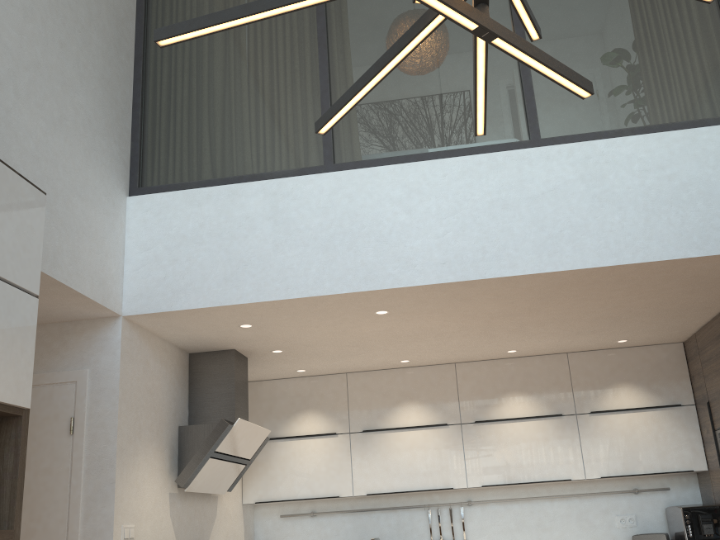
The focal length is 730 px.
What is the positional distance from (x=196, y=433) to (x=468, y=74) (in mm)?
2680

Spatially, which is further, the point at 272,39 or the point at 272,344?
the point at 272,344

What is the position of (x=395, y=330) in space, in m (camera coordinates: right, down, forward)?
(0.22, 0.38, 4.61)

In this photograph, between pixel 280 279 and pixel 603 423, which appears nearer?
pixel 280 279

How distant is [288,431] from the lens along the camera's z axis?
5714mm

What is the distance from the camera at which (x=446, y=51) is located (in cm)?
422

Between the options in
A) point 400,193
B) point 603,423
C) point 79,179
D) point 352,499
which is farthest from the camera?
point 352,499

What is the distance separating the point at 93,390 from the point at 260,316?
3.12 ft

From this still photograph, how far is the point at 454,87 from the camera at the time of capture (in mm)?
4135

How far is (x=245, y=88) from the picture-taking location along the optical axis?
4.34 meters

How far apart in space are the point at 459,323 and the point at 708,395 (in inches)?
76.6

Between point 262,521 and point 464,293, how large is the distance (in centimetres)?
300

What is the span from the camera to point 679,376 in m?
5.40

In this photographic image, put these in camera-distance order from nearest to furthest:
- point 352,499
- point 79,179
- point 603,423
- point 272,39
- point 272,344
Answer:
point 79,179
point 272,39
point 272,344
point 603,423
point 352,499

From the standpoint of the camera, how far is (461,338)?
16.2ft

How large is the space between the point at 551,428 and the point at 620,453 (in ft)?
1.69

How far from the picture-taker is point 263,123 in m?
4.25

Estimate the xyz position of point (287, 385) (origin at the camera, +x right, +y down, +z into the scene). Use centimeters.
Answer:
(-58, 92, 583)

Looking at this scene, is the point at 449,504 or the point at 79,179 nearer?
the point at 79,179

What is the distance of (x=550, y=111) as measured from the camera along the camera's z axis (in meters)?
4.00

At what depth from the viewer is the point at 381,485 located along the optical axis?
18.0 ft

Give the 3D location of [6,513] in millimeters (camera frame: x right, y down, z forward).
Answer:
(-1123, 775, 2331)

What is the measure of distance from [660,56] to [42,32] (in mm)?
3171
